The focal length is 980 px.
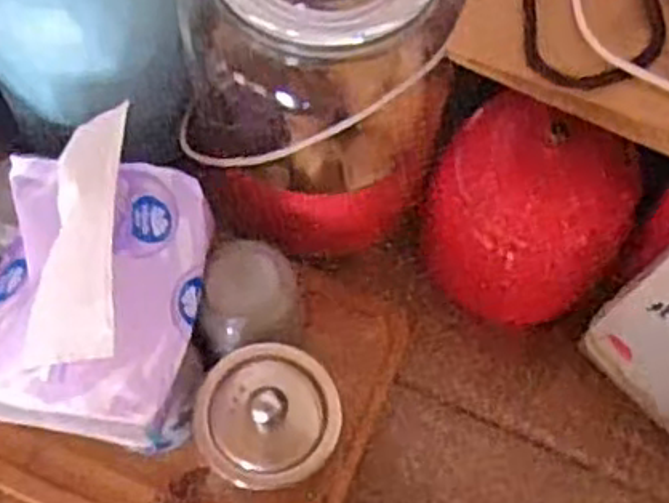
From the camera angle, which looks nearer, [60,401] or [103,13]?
[60,401]

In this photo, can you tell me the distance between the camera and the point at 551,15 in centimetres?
46.0

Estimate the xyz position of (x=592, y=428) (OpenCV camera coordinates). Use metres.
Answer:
(0.160, 0.110, 0.604)

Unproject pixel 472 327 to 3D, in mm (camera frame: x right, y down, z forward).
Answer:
(88, 48, 617)

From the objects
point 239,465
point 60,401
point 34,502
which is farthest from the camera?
point 34,502

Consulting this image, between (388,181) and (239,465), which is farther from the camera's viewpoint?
(388,181)

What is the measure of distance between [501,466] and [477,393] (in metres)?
0.049

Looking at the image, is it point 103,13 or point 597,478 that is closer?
point 103,13

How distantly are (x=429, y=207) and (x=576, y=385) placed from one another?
0.477ft

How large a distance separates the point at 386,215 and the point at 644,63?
0.654ft

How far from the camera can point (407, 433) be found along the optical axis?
1.951 ft

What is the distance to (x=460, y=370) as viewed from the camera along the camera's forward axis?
2.007 feet

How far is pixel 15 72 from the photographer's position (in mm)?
559

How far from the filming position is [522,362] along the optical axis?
2.016 ft

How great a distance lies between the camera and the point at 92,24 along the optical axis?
518 millimetres

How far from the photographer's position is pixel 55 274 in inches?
16.94

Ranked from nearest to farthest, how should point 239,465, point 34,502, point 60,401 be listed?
point 60,401 < point 239,465 < point 34,502

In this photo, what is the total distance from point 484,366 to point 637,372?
0.097 meters

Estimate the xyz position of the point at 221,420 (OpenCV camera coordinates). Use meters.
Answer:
(-0.058, 0.087, 0.502)

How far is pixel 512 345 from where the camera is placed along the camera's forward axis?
617 mm

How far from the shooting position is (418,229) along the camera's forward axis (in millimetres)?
611

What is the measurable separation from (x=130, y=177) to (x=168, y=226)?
0.106 feet

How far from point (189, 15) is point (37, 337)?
0.180 m
